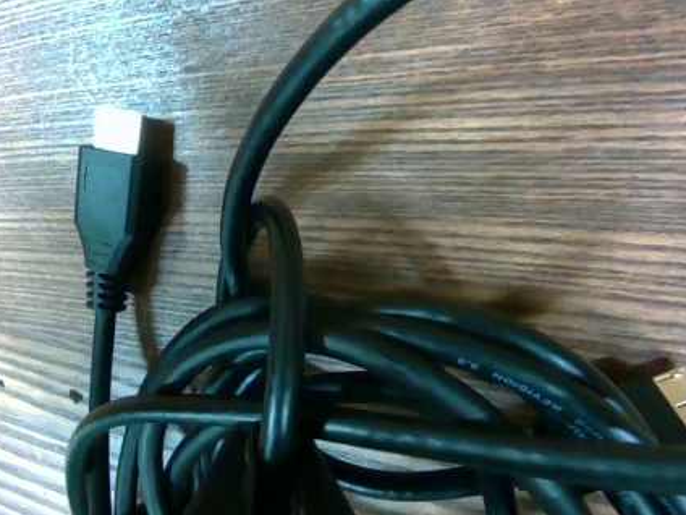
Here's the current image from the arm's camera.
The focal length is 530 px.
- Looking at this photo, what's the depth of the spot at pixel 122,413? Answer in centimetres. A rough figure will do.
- 10 cm
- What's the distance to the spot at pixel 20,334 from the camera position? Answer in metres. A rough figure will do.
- 0.16 m
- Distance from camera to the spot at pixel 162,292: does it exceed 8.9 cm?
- yes
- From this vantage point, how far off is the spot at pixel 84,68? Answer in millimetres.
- 132 mm
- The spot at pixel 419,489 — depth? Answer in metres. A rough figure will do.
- 0.11 m
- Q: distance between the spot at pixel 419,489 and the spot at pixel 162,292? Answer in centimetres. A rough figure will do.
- 8 cm
